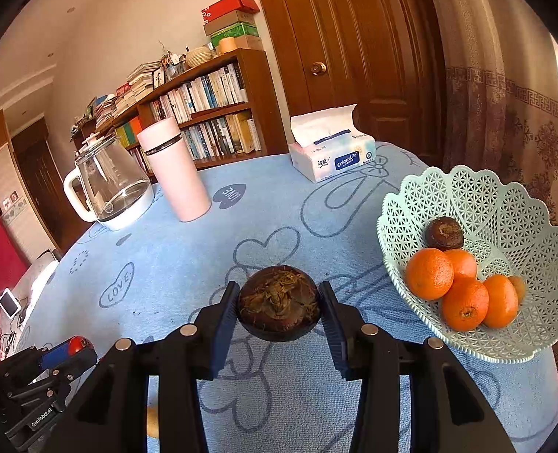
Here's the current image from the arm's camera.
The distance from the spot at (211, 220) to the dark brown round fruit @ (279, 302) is 10.0 in.
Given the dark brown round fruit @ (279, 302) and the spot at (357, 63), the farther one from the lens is the spot at (357, 63).
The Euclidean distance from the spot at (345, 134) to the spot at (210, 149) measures 41.0 in.
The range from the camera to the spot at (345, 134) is 13.6 in.
